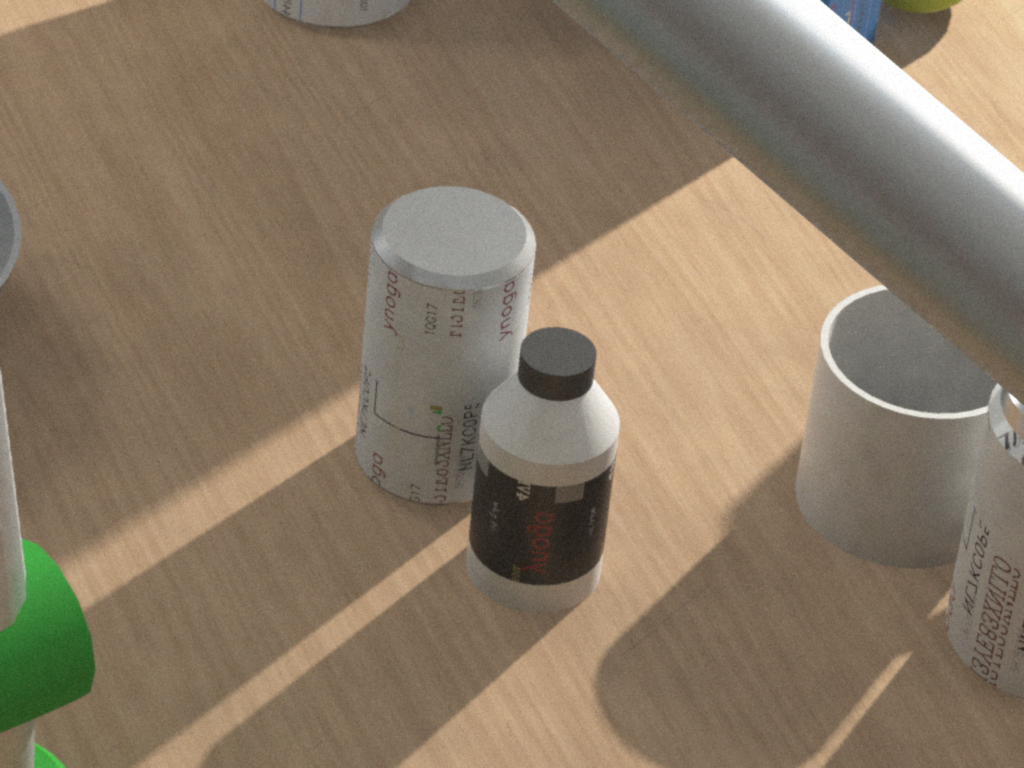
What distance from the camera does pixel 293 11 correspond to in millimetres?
1954

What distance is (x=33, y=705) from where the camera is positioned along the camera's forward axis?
145.4cm

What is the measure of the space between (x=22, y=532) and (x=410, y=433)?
0.162 metres

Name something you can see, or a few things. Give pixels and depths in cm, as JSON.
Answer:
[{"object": "bottle", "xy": [543, 478], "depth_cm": 161.8}]

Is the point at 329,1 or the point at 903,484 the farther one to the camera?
the point at 329,1

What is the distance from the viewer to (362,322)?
1.796 meters

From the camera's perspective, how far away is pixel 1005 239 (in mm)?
1110

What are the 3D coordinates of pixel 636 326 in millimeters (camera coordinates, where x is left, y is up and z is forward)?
(-55, 25, 1810)

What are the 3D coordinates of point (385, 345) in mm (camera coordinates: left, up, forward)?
(51, 16, 1662)

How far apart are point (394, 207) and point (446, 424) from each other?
0.299 feet

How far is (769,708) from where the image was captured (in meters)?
1.633

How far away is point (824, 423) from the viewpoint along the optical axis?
5.530 feet

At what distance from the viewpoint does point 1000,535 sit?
1604 mm

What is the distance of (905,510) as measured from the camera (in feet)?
5.521

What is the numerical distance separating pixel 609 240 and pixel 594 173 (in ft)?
0.163

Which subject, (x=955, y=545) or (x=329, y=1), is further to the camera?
(x=329, y=1)

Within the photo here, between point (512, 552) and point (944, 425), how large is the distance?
0.592 ft

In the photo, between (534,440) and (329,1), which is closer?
(534,440)
